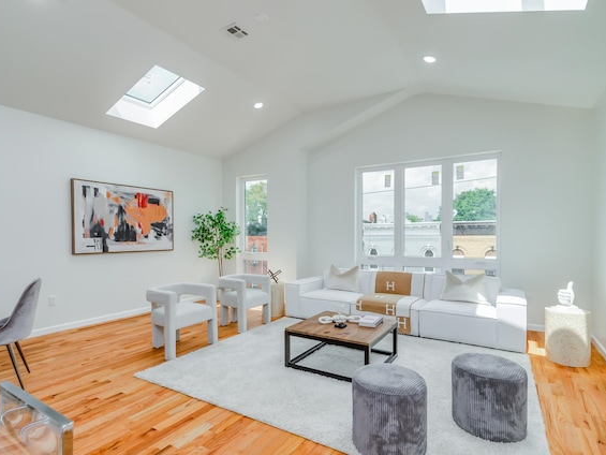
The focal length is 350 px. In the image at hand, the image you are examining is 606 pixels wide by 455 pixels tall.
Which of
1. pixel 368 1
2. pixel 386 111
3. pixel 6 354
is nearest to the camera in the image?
pixel 368 1

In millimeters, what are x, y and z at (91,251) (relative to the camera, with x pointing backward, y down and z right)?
(-4735, 328, -2875)

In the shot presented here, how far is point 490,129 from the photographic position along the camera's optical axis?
15.5 ft

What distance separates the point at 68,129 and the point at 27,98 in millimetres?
630

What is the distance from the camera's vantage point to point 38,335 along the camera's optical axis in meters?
4.21

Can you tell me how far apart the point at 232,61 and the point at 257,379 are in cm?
352

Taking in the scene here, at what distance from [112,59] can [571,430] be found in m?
5.10

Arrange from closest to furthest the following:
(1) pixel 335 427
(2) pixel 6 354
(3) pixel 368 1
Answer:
1. (1) pixel 335 427
2. (3) pixel 368 1
3. (2) pixel 6 354

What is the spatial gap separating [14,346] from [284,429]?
351cm

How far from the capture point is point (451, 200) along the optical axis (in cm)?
503

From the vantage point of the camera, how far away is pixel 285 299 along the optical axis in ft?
17.2

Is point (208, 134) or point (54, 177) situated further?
point (208, 134)

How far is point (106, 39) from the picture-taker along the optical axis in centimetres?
349

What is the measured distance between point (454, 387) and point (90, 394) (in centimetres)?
277

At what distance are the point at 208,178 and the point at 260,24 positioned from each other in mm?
3561

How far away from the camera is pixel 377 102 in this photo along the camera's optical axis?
16.7 feet

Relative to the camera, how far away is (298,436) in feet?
7.39

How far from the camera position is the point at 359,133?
225 inches

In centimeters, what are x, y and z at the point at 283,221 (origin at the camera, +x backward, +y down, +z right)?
(-613, -10, -34)

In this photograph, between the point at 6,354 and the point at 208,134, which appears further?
the point at 208,134

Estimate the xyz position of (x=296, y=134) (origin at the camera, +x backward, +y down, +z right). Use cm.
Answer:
(-597, -157, -11)

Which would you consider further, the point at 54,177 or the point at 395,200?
the point at 395,200

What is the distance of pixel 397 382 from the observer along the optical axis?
2.11 meters
